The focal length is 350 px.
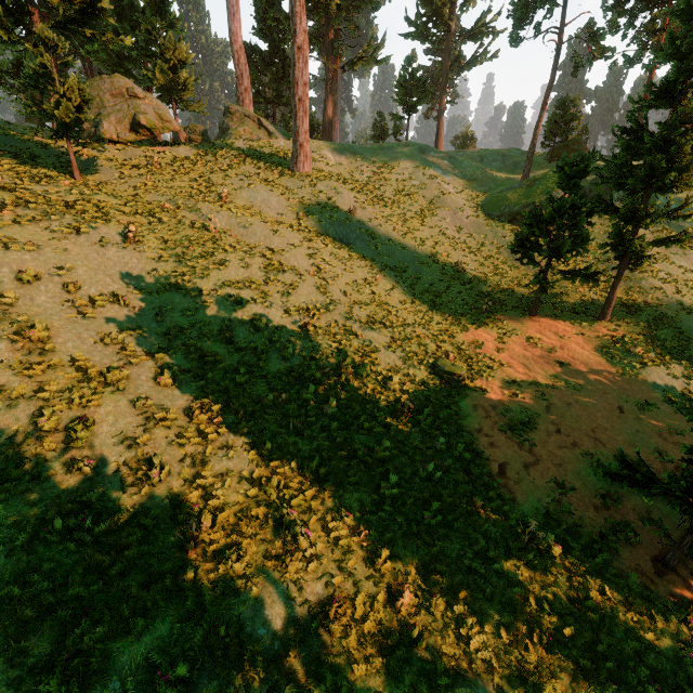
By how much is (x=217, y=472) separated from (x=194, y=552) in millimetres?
2084

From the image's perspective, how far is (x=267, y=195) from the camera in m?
22.5

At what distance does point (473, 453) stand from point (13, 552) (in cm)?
1191

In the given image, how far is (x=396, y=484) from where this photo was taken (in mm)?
9695

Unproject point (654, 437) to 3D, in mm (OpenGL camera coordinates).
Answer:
(11613, -3449, -13062)

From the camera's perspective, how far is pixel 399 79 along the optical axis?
3959 centimetres

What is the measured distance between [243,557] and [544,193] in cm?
3166

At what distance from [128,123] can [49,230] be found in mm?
16480

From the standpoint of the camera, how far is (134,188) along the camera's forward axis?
1889 centimetres

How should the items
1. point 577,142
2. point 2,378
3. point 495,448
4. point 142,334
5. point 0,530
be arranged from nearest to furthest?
point 0,530
point 2,378
point 142,334
point 495,448
point 577,142

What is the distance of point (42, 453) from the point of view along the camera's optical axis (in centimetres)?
728

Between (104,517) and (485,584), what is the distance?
8216 mm

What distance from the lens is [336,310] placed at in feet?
54.4

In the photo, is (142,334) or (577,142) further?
(577,142)

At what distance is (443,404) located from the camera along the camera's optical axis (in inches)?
544

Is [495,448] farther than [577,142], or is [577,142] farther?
[577,142]

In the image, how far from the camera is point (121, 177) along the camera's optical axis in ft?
64.2

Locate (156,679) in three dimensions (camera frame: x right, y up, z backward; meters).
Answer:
(-2.75, -4.82, -5.02)

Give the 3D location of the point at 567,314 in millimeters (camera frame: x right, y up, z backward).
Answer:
(13330, 1923, -20859)

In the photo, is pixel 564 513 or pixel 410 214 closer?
pixel 564 513

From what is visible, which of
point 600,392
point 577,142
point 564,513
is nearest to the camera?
point 564,513

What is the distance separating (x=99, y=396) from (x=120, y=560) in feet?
13.6

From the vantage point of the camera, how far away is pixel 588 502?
10750mm
